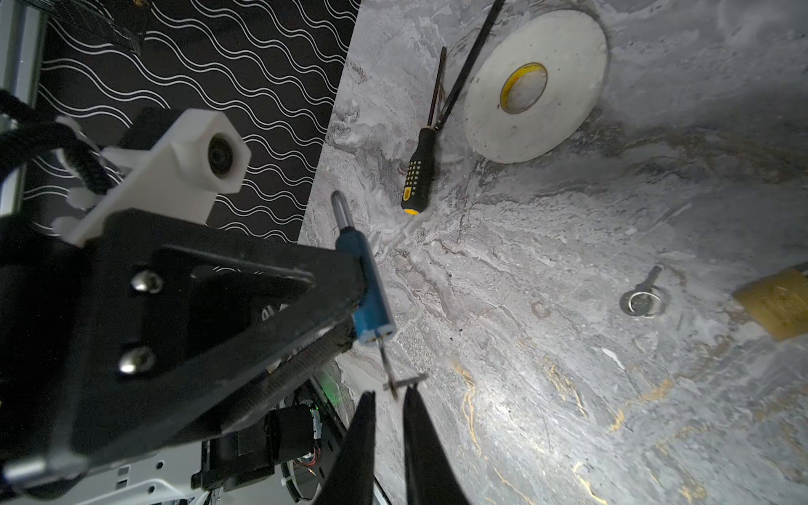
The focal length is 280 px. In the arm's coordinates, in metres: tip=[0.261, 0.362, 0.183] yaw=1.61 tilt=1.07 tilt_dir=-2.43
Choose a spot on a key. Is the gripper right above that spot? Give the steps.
Key: at (638, 299)
Spot straight below the gripper: (563, 366)
Gap right in the image ~ 0.051 m
Gap up in the image ~ 0.041 m
Image right, in the arm's axes = (cos(yaw), sin(yaw)) = (cos(1.61), sin(1.61)) = (-0.039, 0.999)
Image up, in the arm's axes = (-sin(yaw), cos(yaw)) = (-0.999, -0.039)
Move = gap right * image right + gap up * image up = 0.051 * (-0.039, 0.999) + 0.041 * (-0.999, -0.039) = (-0.043, 0.049) m
Target = tip + move = (0.261, 0.362) + (-0.043, 0.049) = (0.218, 0.411) m
Distance to move = sqrt((-0.043)**2 + 0.049**2) = 0.065 m
Lined up (within 0.02 m)? 0.065 >= 0.02, so no
